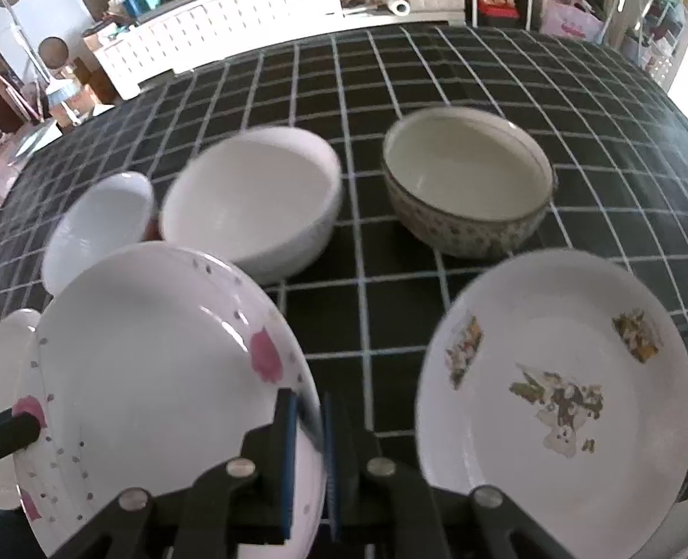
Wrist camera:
Looking through the camera, the flower-patterned bowl seen at x=467, y=183 is about 22 cm away.
From the camera's viewpoint, the farther of the deeper white bowl seen at x=249, y=206 and the white grid seen at x=422, y=68 is the white grid.
Seen from the camera, the spot at pixel x=28, y=418 lies at a depth of 13 cm.
